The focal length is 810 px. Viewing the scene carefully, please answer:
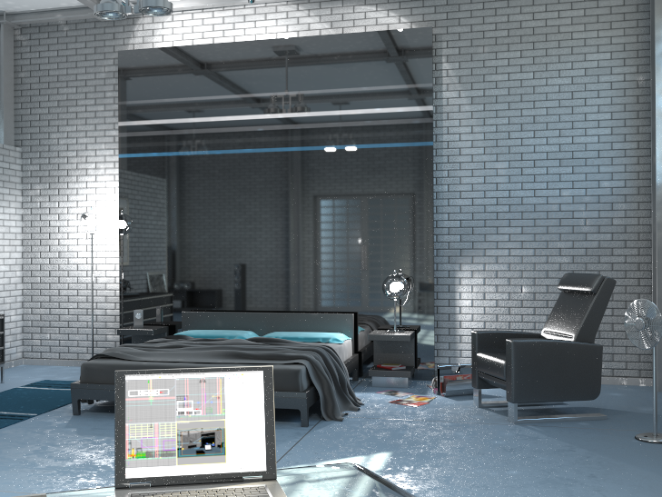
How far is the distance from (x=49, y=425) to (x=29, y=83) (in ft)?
15.6

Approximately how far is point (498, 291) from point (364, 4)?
322cm

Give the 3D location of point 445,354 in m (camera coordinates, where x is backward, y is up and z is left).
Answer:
(-8.15, -1.07, -1.14)

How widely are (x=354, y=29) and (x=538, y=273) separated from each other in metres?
3.10

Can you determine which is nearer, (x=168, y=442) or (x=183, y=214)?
(x=168, y=442)

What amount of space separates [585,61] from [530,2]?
2.58 feet

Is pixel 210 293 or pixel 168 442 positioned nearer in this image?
pixel 168 442

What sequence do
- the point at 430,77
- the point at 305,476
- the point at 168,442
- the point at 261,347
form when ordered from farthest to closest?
the point at 430,77 > the point at 261,347 > the point at 305,476 > the point at 168,442

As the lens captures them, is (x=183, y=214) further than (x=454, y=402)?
Yes

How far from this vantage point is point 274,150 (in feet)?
27.4

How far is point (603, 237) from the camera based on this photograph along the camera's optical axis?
309 inches

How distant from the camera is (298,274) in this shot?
8.30m

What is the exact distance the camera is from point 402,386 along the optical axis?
25.0 ft

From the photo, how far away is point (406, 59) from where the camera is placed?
26.5 ft

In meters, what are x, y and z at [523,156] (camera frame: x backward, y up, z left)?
(-8.01, 0.90, -1.88)

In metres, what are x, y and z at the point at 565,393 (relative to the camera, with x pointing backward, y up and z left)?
(-6.13, -1.09, -1.75)

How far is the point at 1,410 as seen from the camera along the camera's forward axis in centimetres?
639

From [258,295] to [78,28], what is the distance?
3693 millimetres

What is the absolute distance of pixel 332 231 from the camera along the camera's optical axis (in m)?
8.23

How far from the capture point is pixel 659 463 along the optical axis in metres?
4.95

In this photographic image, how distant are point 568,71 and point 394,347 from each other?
10.4 ft

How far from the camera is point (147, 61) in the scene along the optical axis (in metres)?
8.64

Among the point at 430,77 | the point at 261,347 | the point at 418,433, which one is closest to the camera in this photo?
the point at 418,433
